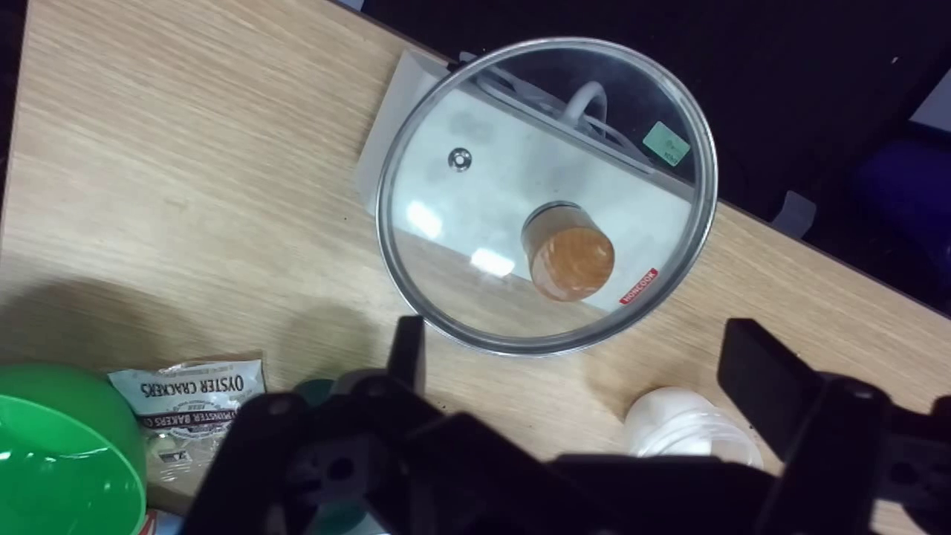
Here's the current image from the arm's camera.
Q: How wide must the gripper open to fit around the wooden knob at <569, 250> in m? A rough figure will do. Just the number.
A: 0.04
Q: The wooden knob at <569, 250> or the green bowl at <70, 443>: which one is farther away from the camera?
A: green bowl
